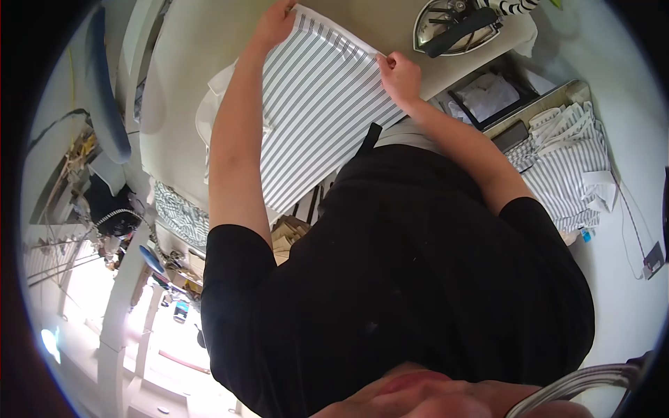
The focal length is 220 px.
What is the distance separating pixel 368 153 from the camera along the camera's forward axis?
1.285 feet

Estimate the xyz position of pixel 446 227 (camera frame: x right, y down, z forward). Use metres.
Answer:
(0.198, 0.027, 0.419)

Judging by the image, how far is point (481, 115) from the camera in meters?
0.890

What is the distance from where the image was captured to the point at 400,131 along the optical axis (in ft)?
1.608

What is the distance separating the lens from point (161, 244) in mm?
1367

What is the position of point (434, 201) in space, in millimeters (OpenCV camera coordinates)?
(162, -26, 400)

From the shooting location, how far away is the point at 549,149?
17.61 inches

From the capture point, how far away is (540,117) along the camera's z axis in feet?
1.444

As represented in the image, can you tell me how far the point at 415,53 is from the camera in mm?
352

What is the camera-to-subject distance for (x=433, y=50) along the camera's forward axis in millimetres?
284

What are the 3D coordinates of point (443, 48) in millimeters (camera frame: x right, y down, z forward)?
(166, -299, 275)

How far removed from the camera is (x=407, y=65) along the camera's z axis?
34.8 centimetres
